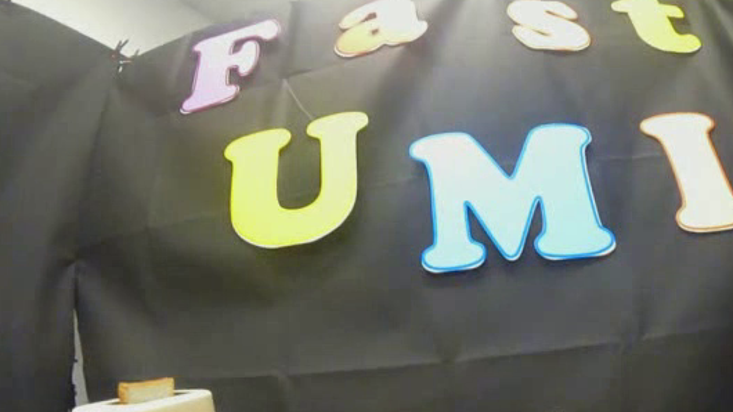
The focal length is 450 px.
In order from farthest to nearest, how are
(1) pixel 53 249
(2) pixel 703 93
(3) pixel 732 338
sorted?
(1) pixel 53 249
(2) pixel 703 93
(3) pixel 732 338

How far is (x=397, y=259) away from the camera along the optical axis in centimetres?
77.7

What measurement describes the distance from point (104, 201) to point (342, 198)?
71.0 centimetres

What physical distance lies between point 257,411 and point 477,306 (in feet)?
1.514

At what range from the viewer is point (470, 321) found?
0.698 metres

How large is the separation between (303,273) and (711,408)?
774mm

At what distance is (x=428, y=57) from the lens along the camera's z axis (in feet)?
3.160

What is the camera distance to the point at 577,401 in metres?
0.593

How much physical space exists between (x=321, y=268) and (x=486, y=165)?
0.365 meters

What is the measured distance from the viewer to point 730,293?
1.893ft

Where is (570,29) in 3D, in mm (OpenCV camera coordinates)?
(434, -513, 919)

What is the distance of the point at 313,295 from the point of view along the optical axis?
0.796 m

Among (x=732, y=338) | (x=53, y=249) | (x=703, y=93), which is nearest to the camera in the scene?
(x=732, y=338)

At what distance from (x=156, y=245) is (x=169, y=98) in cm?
51.0

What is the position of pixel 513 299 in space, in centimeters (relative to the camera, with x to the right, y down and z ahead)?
(23.9, 16.7, 69.3)

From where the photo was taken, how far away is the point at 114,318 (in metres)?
0.943

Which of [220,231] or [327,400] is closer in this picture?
[327,400]

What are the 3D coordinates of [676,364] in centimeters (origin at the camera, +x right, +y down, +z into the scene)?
(50.1, 25.8, 56.3)

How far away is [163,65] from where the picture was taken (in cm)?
127.8

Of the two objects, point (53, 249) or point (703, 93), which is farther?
point (53, 249)

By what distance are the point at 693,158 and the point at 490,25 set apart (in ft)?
1.825

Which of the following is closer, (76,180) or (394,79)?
(394,79)

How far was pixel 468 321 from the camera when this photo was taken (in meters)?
0.700
